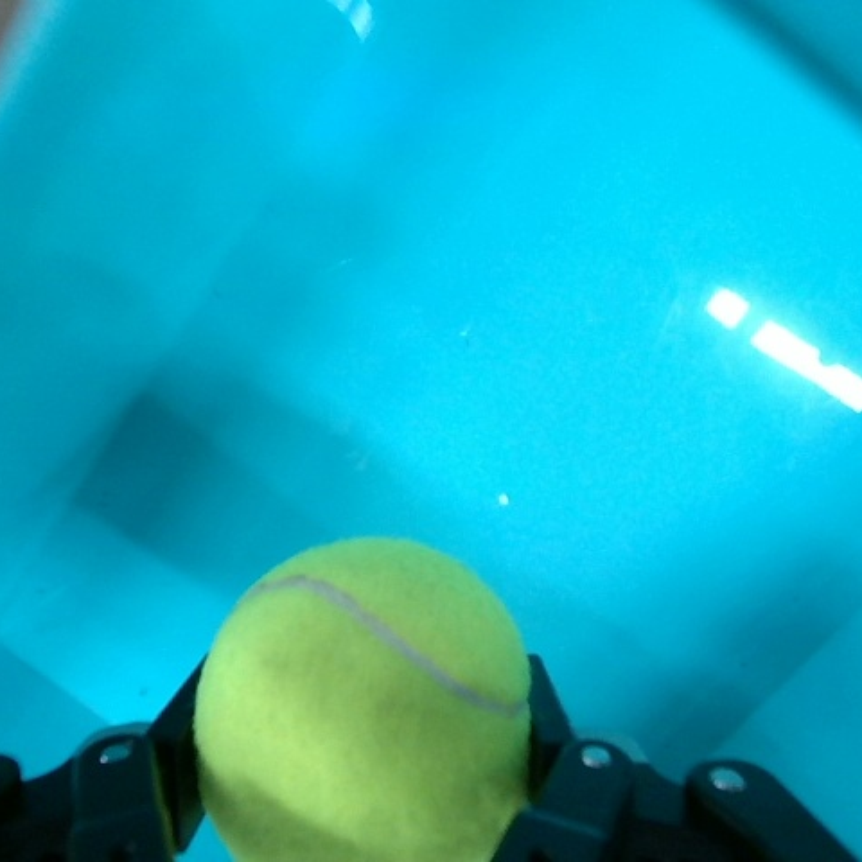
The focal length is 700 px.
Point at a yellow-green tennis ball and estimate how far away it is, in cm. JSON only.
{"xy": [361, 728], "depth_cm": 11.9}
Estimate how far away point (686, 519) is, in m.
0.216
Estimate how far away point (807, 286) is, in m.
0.198
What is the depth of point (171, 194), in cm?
16.2
